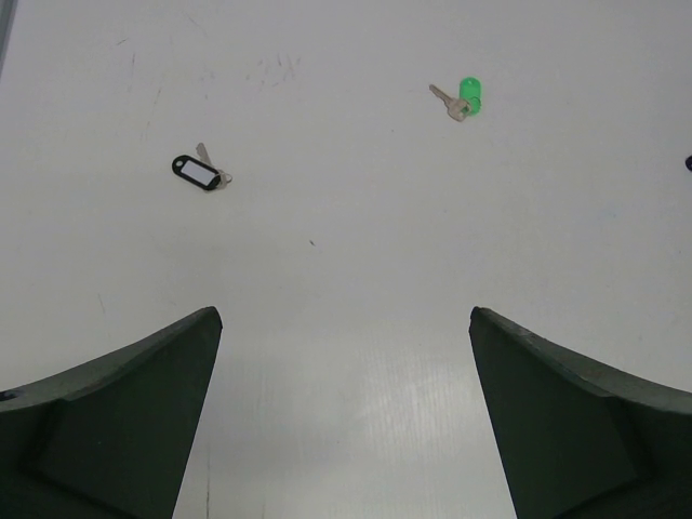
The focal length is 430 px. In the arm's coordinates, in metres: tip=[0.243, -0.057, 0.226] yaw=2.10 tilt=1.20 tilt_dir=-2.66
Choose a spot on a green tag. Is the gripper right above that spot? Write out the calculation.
Green tag: pixel (469, 87)
Spot straight below the gripper: (317, 366)
Offset right in the image ≈ 0.158 m
Offset up in the image ≈ 0.296 m
Image right, in the arm's axes = (cos(yaw), sin(yaw)) = (cos(2.10), sin(2.10)) = (-0.505, 0.863)
Image up, in the arm's axes = (-sin(yaw), cos(yaw)) = (-0.863, -0.505)
Move = offset right × image right + offset up × image up = 0.158 × (-0.505, 0.863) + 0.296 × (-0.863, -0.505) = (-0.335, -0.013) m
New position = tip + move = (0.243, -0.057) + (-0.335, -0.013) = (-0.092, -0.070) m
Distance to move = √((-0.335)² + (-0.013)²) = 0.335 m
Lined up (within 0.02 m)? 0.335 ≥ 0.02, so no
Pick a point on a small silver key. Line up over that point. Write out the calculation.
Small silver key: pixel (457, 107)
Spot straight below the gripper: (317, 366)
Offset right in the image ≈ 0.144 m
Offset up in the image ≈ 0.269 m
Image right, in the arm's axes = (cos(yaw), sin(yaw)) = (cos(2.10), sin(2.10)) = (-0.505, 0.863)
Image up, in the arm's axes = (-sin(yaw), cos(yaw)) = (-0.863, -0.505)
Move = offset right × image right + offset up × image up = 0.144 × (-0.505, 0.863) + 0.269 × (-0.863, -0.505) = (-0.305, -0.012) m
New position = tip + move = (0.243, -0.057) + (-0.305, -0.012) = (-0.062, -0.069) m
Distance to move = √((-0.305)² + (-0.012)²) = 0.305 m
Lined up before the move (within 0.02 m)? 0.305 ≥ 0.02, so no
